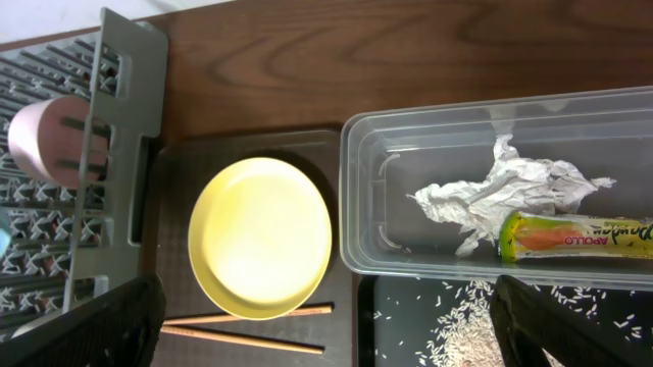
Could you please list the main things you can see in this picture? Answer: Yellow bowl, chopsticks, dish rack, pink cup, clear bin, crumpled tissue, colorful wrapper, tray, rice-like grains
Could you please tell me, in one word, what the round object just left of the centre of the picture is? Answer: Bowl
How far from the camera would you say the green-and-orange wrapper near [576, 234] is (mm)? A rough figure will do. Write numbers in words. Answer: Two hundred seventy-eight millimetres.
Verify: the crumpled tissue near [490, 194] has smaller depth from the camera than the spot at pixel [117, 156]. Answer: Yes.
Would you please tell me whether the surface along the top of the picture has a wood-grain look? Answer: Yes, the surface along the top is brown with a visible wood grain.
